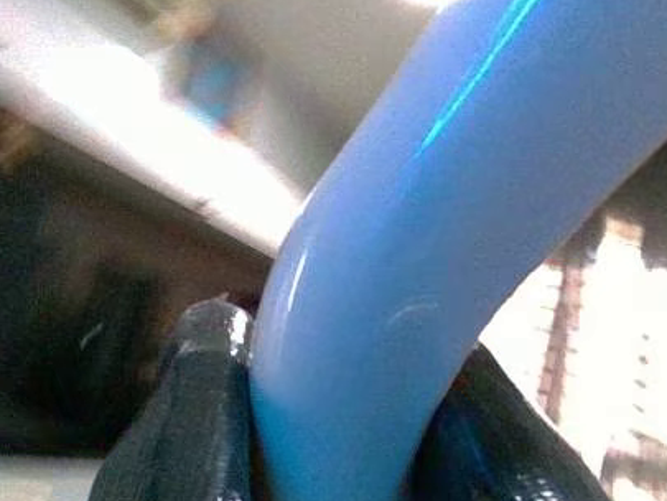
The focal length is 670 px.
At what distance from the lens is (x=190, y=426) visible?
0.198 ft

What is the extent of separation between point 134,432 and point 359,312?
25 mm

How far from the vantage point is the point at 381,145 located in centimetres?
6.5

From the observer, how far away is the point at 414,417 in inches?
2.64

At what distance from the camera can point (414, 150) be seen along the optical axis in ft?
0.205

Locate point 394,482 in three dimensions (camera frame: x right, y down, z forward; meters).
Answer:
(0.006, 0.024, 0.069)

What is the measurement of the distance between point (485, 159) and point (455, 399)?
0.074ft

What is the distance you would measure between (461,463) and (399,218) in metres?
0.023

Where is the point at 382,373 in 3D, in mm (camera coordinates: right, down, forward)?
(5, 12, 65)

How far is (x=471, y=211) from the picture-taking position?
6.2 centimetres

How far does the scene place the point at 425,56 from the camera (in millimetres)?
66

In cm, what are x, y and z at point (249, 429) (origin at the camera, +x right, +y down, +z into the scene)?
(-0.9, 1.8, 6.6)

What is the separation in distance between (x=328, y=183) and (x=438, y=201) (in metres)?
0.013

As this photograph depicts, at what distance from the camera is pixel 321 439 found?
2.63 inches

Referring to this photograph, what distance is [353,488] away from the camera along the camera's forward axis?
6.9cm

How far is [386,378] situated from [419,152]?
0.85 inches

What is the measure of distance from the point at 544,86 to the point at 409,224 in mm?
17

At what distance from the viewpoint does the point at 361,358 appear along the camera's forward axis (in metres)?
0.064
